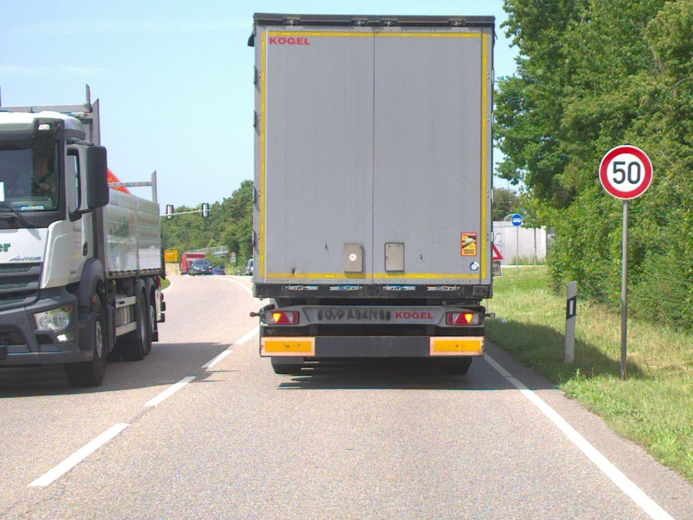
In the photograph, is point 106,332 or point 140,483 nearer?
point 140,483

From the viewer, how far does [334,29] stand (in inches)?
744

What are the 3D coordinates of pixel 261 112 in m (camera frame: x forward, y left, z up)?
(18.90, 0.87, 1.50)

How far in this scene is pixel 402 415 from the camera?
54.5ft

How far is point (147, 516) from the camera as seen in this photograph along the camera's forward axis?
418 inches

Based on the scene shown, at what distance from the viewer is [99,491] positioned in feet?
38.4

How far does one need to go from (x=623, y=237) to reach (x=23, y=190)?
20175mm

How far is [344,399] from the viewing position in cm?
1826

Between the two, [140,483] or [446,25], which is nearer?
[140,483]

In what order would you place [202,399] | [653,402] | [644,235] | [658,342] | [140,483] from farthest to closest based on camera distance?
[644,235] > [658,342] > [202,399] > [653,402] > [140,483]

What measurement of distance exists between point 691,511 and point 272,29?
950cm

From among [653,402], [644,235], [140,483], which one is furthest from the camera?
[644,235]

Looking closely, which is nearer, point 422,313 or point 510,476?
point 510,476

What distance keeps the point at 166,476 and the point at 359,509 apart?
2.06m

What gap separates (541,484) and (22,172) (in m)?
12.0

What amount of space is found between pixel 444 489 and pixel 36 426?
564 centimetres

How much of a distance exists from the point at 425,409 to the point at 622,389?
242 cm

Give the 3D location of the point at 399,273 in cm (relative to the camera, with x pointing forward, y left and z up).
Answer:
(1890, -54, -14)

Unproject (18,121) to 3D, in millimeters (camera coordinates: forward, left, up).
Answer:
(21357, 3780, 1582)

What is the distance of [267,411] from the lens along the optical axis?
17.0 m

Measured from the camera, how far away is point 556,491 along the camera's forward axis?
11516 mm

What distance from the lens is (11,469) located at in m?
13.0

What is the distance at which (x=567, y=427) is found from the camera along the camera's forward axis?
15574mm
